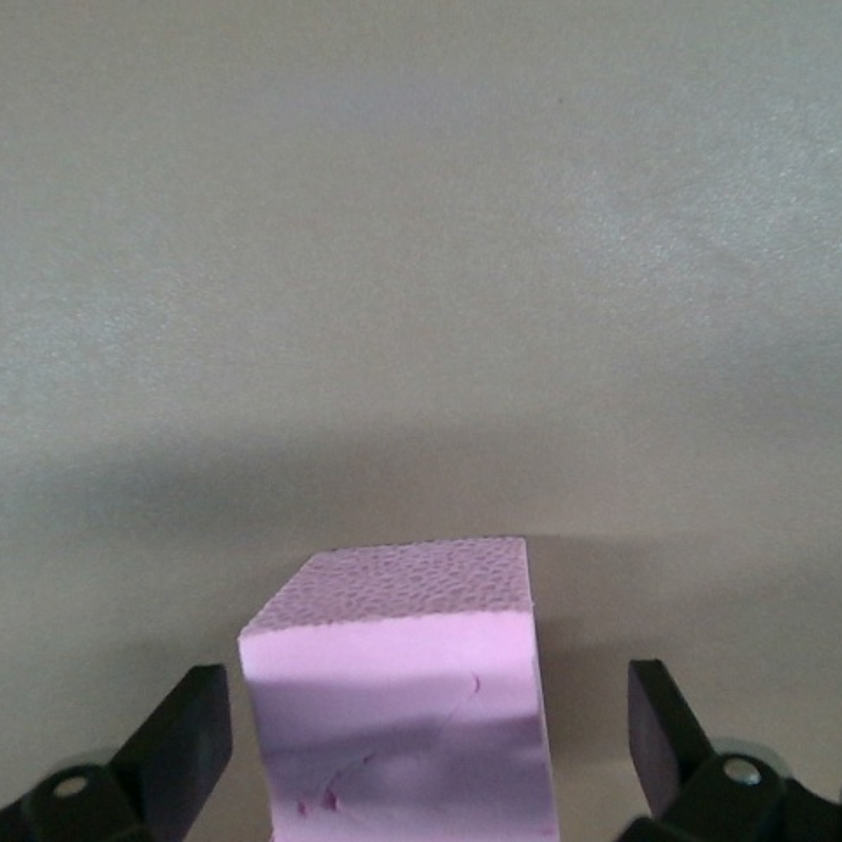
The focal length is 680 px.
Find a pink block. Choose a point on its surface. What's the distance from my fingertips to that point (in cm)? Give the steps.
Where the fingertips would meet: at (431, 671), depth ≈ 16.4 cm
Pink block: at (392, 658), depth ≈ 13.3 cm
Ahead = object depth - fingertip depth = 13.3 - 16.4 = -3.1 cm
Right of the fingertips ≈ -0.6 cm
Down from the fingertips ≈ -1.4 cm
Distance = √(ahead² + right² + down²) = √((-3.1)² + (-0.6)² + (-1.4)²) = 3.5 cm
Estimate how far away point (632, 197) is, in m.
0.180
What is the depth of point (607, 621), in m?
0.193
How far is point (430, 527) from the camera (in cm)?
19.2
